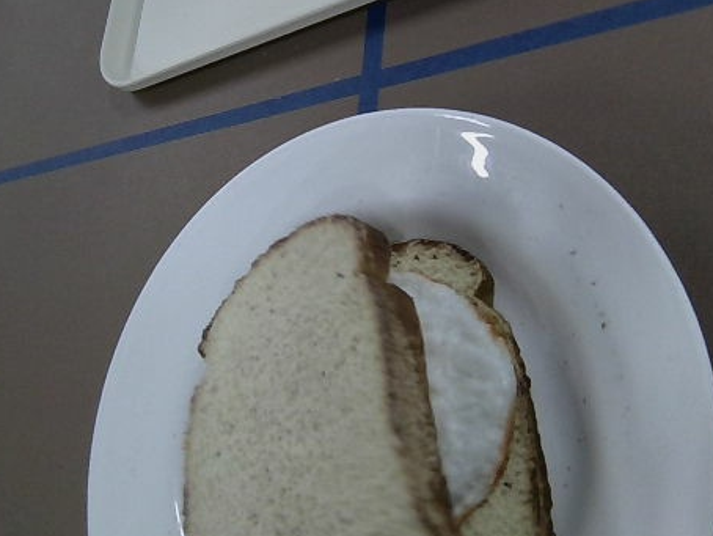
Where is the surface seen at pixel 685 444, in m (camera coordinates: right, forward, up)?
(0.084, 0.191, -0.045)

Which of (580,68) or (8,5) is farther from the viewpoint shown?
(8,5)

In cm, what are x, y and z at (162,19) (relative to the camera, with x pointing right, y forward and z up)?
(-11.9, 43.5, 15.2)

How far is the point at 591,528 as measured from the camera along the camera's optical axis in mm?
204

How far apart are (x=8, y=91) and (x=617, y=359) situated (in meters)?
0.49

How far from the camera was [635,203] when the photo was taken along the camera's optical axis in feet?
0.80

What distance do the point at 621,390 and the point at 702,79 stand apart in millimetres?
115

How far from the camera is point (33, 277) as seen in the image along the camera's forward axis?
438mm

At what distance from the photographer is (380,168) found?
265mm

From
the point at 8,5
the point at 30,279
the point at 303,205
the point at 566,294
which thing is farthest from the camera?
the point at 8,5

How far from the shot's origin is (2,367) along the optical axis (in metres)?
0.43

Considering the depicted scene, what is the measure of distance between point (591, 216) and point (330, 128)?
0.345 feet

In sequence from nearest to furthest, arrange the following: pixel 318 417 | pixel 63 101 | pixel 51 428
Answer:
1. pixel 318 417
2. pixel 51 428
3. pixel 63 101

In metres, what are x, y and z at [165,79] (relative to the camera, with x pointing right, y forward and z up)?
(-0.111, 0.413, 0.109)

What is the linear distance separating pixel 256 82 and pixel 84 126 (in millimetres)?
150

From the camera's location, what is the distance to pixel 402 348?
0.571 ft

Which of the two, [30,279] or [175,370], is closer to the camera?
[175,370]

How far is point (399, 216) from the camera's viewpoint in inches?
10.34

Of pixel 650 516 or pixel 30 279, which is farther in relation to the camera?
pixel 30 279

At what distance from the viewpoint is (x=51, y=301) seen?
1.377ft

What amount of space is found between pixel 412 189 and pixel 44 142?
32.3cm

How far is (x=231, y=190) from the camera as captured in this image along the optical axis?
0.30m

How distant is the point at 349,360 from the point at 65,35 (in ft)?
1.44
